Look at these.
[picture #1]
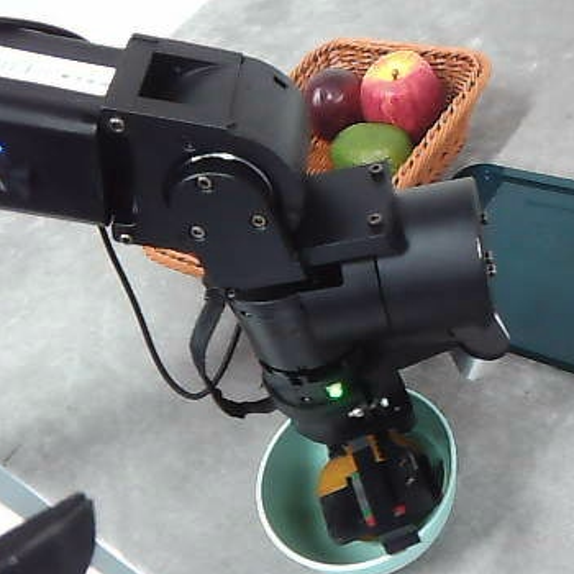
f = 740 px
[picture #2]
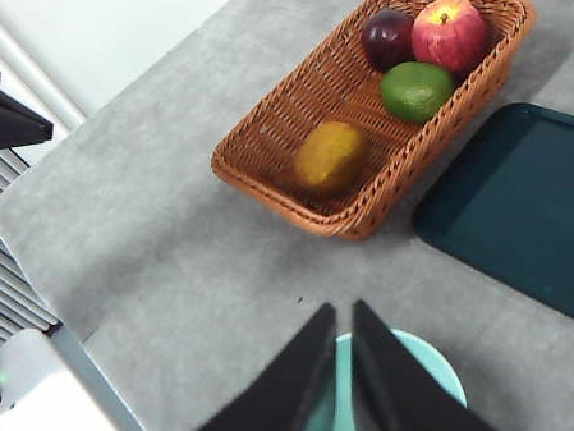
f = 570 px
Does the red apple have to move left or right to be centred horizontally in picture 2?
Left.

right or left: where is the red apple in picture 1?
Right.

